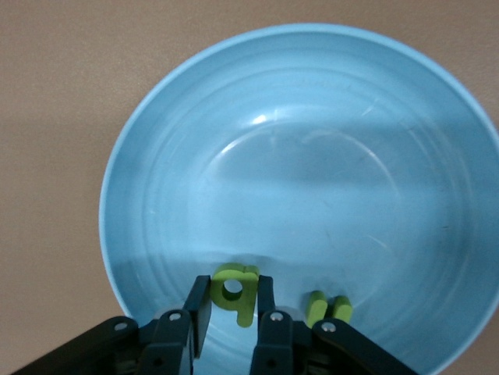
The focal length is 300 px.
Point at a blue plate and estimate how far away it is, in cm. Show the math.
Position in the image: (314, 154)
Endpoints: (289, 306), (339, 26)
Span in the image = sqrt((339 - 289)^2 + (306 - 26)^2) = 284 px
Physical span ≈ 14.6 cm
Distance = focal length * physical span / span in the image = 300 * 14.6 / 284 = 15.4 cm
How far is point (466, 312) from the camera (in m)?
0.15
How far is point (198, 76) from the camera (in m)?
0.14
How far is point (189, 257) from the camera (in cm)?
17.6
